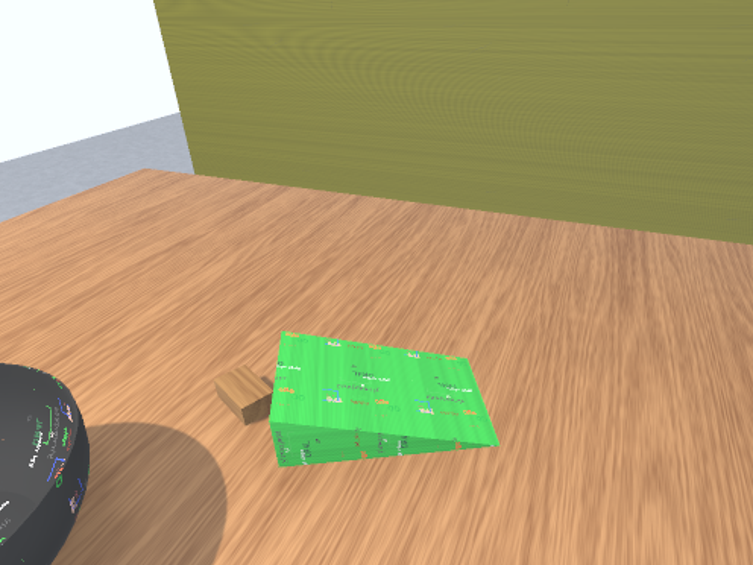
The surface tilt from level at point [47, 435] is 56°.
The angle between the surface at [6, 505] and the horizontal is 0°.
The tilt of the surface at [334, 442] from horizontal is 90°.
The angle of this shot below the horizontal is 30°.
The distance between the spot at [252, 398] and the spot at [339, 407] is 7 cm.
